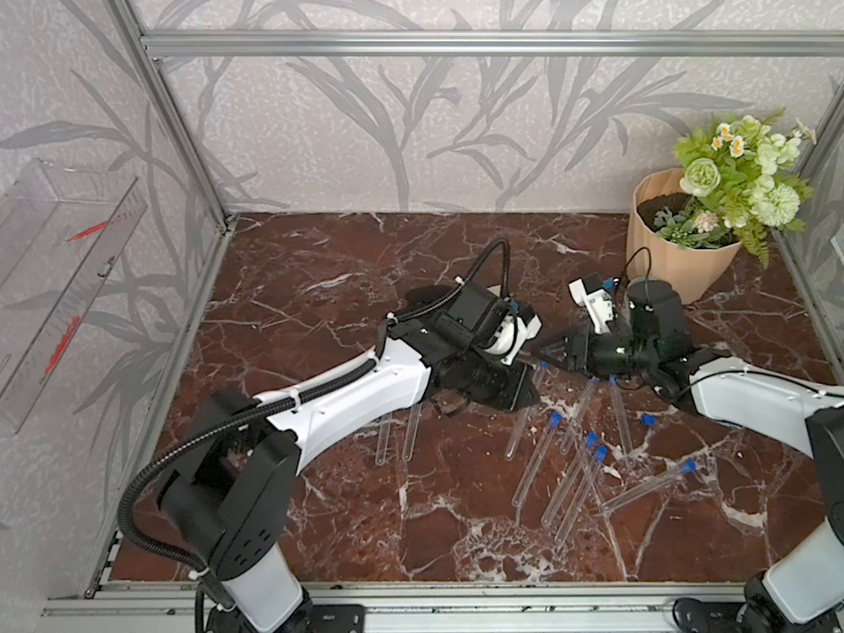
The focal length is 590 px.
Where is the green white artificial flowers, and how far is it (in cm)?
(730, 200), 88.2 cm
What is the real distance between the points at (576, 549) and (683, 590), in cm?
22.7
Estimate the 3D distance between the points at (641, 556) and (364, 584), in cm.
38.1
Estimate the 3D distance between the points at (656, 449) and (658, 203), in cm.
43.8
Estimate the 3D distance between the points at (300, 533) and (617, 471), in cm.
47.0
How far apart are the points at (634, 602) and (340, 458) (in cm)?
46.1
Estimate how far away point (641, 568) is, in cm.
80.7
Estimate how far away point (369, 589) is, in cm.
81.4
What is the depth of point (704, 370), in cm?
66.3
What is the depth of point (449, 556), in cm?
81.6
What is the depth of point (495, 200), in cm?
125.3
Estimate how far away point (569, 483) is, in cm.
87.1
